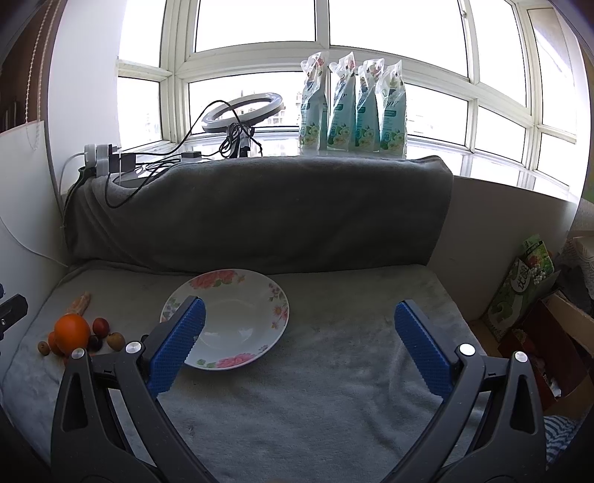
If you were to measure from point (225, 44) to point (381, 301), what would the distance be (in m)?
1.207

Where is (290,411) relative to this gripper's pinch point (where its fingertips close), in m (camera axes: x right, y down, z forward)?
(-0.009, 0.148, 0.058)

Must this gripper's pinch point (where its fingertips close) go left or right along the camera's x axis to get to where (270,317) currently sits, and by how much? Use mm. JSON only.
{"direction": "left", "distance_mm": 39}

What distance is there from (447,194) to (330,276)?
0.824 feet

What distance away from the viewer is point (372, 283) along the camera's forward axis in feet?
1.215

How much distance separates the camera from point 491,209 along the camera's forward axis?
0.362 m

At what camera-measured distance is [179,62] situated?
2.502ft

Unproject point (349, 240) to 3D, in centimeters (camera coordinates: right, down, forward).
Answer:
(8.5, 1.0, 37.7)

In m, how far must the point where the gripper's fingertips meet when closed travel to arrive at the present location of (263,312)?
0.197

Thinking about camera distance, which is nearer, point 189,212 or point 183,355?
point 183,355

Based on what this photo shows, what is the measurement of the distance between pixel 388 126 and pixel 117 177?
57.7 cm

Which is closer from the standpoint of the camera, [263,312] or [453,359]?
[453,359]

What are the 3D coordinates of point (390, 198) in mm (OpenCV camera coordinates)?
(145, -57, 338)

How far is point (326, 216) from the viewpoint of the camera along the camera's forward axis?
353mm

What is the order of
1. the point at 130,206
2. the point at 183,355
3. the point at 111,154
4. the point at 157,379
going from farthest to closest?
the point at 111,154
the point at 130,206
the point at 183,355
the point at 157,379

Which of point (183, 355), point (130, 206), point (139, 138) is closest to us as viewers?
point (183, 355)

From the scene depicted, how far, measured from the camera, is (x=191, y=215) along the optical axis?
0.326 metres

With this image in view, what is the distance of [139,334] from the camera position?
26.0 centimetres

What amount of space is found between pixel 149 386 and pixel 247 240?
0.321m

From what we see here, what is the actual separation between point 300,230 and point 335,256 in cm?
7.9

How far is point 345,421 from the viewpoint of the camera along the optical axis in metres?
0.172

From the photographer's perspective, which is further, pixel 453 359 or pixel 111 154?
pixel 111 154

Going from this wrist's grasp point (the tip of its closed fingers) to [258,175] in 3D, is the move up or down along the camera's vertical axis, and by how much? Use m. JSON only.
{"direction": "up", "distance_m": 0.121}

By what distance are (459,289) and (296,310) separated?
435mm

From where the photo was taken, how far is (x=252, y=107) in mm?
665

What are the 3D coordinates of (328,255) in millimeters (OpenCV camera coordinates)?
(51, 36, 391)

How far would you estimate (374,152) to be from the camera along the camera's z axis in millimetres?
480
